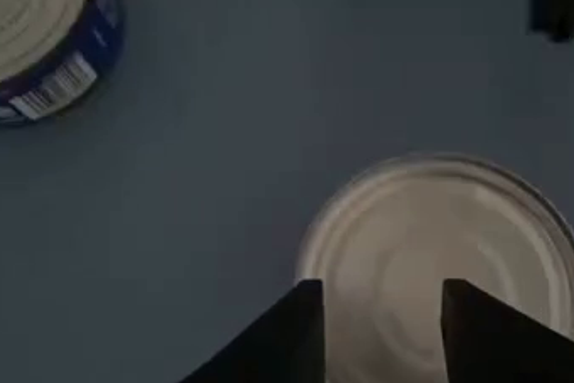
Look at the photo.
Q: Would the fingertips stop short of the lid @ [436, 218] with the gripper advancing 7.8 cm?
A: No
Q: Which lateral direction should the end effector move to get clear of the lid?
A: Left
